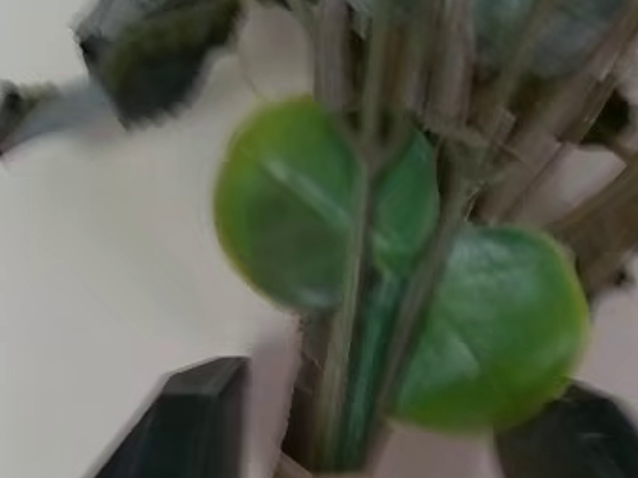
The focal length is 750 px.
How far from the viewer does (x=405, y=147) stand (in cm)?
8.4

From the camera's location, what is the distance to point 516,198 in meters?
0.094

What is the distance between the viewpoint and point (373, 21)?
0.087 metres

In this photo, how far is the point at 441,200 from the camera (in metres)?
0.084

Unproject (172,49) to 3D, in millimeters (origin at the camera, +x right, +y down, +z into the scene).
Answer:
(-20, -26, 105)

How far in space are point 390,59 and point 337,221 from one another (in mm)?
19

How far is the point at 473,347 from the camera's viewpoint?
0.080 meters

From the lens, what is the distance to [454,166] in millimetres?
85

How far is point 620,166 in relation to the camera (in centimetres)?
11.2

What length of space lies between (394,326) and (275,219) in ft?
0.059

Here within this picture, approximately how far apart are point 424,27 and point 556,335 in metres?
0.037

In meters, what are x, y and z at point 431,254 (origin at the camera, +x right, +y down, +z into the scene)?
(0.012, 0.002, 0.082)

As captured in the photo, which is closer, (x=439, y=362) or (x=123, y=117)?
(x=439, y=362)

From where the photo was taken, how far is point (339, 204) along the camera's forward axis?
83mm

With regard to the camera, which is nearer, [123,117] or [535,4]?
[535,4]

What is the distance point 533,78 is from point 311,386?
0.045m

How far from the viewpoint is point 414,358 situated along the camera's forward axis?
81mm

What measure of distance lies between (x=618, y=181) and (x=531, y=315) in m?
0.035

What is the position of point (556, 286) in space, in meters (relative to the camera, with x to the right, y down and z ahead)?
(0.026, 0.005, 0.083)

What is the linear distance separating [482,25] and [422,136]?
1.5 cm
